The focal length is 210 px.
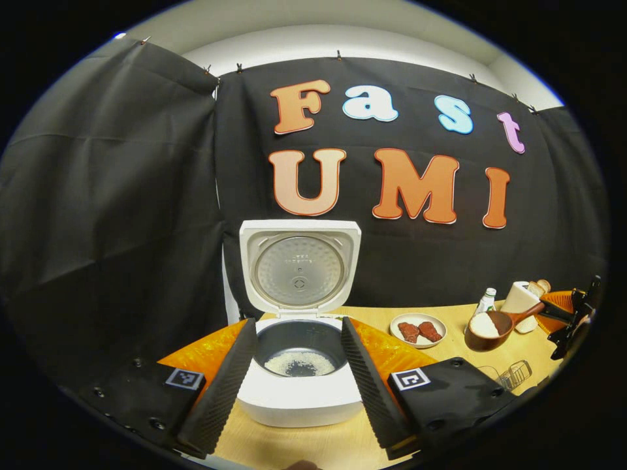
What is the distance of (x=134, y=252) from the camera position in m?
0.478

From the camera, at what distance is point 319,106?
0.778 metres

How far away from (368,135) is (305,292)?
2.350ft

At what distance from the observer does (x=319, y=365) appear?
40.7 cm

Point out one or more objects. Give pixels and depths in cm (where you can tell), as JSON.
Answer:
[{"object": "pale wood-grain table", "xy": [464, 352]}, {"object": "rice cooker", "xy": [301, 391]}, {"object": "small white oval plate", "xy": [417, 328], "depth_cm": 56.6}, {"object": "small white bottle", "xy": [486, 301]}, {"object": "white rounded toaster", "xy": [520, 298]}]

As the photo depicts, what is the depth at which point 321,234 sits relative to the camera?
0.394 m

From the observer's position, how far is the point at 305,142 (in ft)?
2.690

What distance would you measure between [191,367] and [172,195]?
0.799 metres

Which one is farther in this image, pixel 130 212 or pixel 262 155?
pixel 262 155

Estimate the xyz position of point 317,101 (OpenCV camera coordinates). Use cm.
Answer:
(3.2, -69.3, 77.6)

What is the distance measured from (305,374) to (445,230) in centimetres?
75.6

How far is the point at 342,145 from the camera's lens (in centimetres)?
77.6

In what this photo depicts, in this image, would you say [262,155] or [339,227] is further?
[262,155]

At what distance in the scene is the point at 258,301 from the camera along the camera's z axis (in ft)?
1.476

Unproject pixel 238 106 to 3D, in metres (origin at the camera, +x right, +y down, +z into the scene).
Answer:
(-0.387, -0.803, 0.880)

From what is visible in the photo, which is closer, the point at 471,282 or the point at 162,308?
the point at 162,308

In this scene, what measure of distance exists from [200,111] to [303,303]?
1.094m

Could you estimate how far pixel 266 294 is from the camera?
0.452 meters
